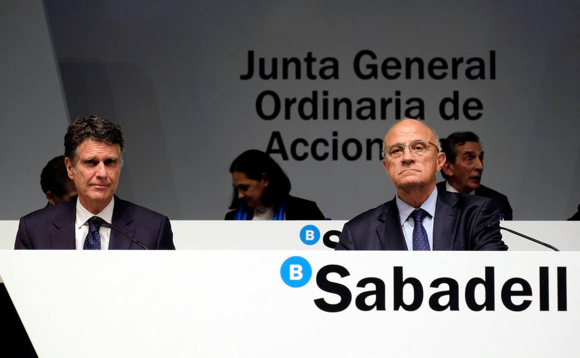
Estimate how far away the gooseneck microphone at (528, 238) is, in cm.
426.2
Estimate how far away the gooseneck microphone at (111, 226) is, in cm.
398.9
